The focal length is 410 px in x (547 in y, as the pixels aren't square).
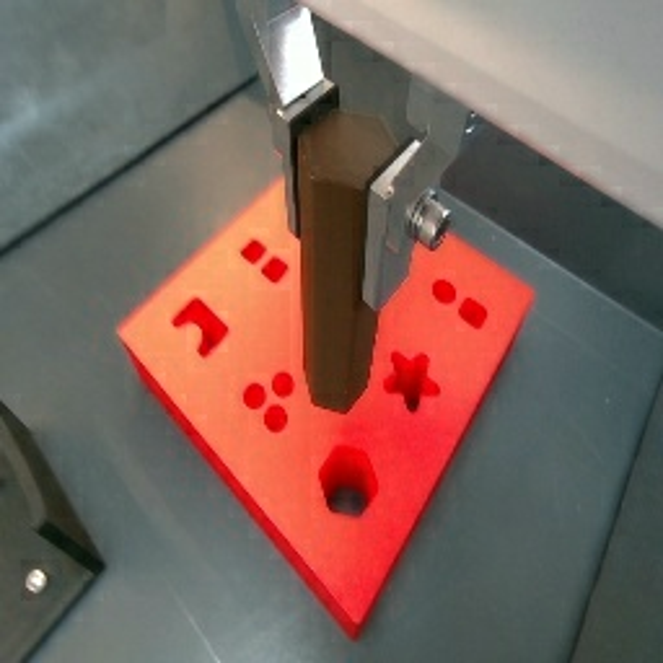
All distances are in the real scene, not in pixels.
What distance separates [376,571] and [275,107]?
0.610ft

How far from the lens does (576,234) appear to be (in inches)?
14.52

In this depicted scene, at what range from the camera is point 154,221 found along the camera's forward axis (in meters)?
0.430

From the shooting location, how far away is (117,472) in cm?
30.1

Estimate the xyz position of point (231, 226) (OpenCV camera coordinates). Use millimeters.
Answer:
(-80, -68, 352)

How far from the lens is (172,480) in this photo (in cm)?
29.8

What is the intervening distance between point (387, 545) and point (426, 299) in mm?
144

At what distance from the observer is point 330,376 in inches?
6.97

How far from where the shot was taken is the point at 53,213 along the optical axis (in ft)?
1.414

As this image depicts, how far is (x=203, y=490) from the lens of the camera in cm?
29.4

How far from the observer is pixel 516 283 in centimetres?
32.0

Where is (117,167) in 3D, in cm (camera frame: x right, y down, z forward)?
(-23.9, -14.3, 46.4)

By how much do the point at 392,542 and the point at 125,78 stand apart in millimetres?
482

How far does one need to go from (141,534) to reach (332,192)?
0.249 m

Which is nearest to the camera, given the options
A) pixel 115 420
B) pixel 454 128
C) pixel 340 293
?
pixel 454 128

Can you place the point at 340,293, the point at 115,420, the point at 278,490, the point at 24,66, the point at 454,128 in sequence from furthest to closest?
the point at 24,66 > the point at 115,420 > the point at 278,490 > the point at 340,293 > the point at 454,128

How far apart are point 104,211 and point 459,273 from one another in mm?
372

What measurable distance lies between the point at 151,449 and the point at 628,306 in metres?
0.423

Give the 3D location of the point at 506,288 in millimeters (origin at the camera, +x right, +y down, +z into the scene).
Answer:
(144, -25, 317)

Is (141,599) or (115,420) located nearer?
(141,599)

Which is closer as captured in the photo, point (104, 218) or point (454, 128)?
point (454, 128)

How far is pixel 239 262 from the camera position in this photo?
1.088ft

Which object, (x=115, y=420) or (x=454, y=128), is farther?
(x=115, y=420)
